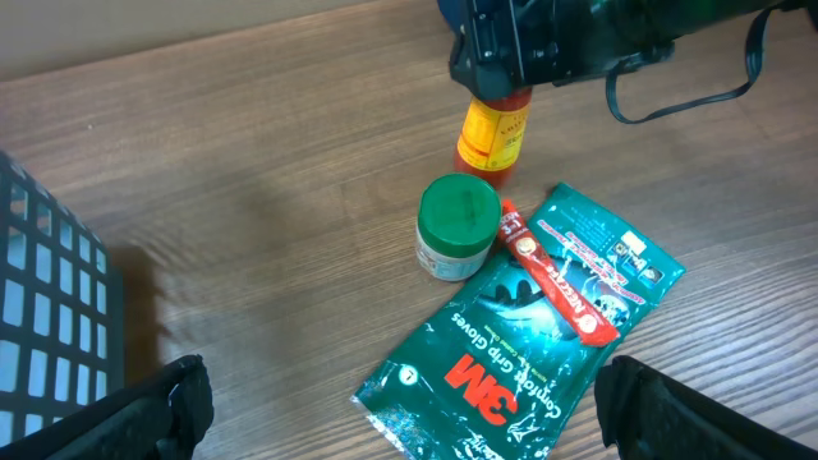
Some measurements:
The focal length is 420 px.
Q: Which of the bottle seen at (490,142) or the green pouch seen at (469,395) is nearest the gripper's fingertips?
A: the green pouch
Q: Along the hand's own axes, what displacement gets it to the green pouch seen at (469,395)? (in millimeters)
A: right: 47 mm; down: 187 mm; forward: 165 mm
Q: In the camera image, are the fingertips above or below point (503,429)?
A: above
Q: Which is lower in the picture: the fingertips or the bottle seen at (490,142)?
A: the fingertips
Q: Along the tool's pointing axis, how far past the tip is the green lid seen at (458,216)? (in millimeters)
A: 225 mm
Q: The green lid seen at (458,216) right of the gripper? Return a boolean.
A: true
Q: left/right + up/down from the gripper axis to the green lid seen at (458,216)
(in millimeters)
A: right: 38 mm; down: 60 mm
